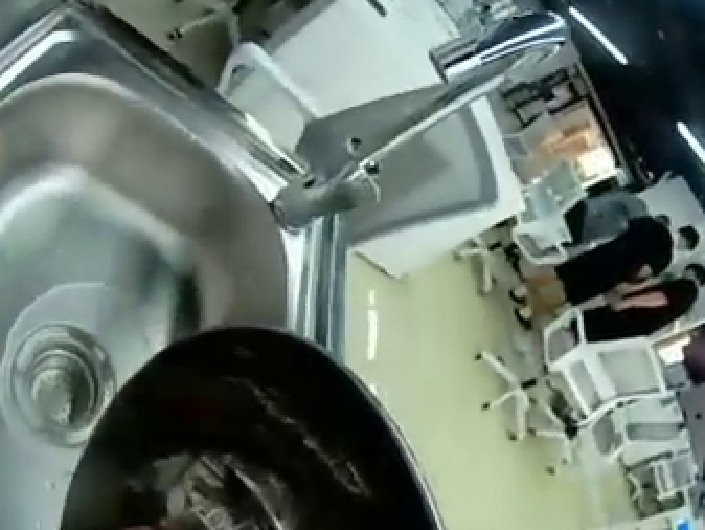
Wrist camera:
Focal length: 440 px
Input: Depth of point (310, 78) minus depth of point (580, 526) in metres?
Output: -1.21
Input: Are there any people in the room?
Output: Yes, a few people are gathered on the right side of the background.
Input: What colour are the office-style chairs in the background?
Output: White.
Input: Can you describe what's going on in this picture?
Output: A tilted close-up shows a shiny metal basin with a chrome tap, and a dark, round, pan-like object held over it. Beyond it is a bright room with a pale floor, wheeled chairs and tables. A few people are gathered together in the background.
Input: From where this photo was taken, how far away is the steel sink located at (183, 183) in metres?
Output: 0.44
